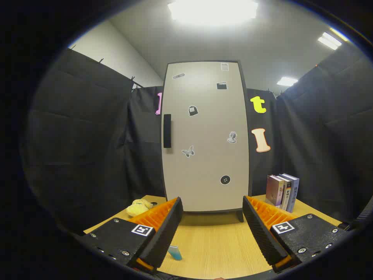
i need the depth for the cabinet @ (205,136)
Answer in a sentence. The estimated depth of the cabinet @ (205,136) from the camera is 0.499 m.
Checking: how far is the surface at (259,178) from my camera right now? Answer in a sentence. The depth at the surface at (259,178) is 1.094 m.
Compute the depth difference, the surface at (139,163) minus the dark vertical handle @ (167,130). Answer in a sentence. The range offset of the surface at (139,163) beyond the dark vertical handle @ (167,130) is 0.788 m.
